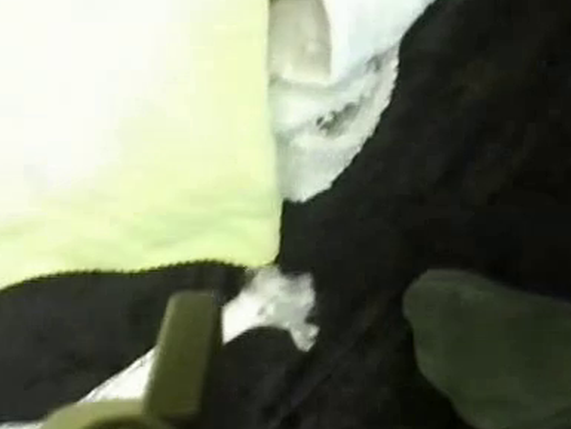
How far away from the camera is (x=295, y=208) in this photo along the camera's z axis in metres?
0.376

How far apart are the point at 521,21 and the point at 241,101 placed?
5.33 inches

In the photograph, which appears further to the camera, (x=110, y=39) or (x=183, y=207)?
(x=183, y=207)

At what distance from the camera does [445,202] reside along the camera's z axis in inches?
14.84

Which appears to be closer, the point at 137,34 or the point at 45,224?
the point at 137,34

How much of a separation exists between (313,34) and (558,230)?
5.64 inches

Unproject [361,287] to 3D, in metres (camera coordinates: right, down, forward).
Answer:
(0.027, 0.025, 0.381)

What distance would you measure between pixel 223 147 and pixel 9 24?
0.203ft

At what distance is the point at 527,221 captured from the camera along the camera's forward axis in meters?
0.379

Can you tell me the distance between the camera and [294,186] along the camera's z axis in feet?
1.123

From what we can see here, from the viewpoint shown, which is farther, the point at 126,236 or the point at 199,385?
the point at 126,236

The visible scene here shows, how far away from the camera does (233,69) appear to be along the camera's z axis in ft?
0.878

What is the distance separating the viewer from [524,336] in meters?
0.344

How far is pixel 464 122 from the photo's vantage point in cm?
37.3

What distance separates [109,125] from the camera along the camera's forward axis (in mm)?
279

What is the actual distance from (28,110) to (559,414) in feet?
0.648

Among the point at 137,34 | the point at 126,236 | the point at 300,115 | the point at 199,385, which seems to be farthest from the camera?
the point at 126,236

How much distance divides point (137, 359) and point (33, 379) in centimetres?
4.2

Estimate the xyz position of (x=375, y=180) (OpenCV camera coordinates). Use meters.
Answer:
(0.031, -0.012, 0.375)

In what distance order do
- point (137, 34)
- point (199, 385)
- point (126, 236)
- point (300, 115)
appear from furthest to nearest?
point (126, 236), point (300, 115), point (137, 34), point (199, 385)

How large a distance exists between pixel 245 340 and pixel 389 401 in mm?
56

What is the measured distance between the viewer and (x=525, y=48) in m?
0.369

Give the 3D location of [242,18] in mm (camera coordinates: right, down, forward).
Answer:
(-10, -47, 259)
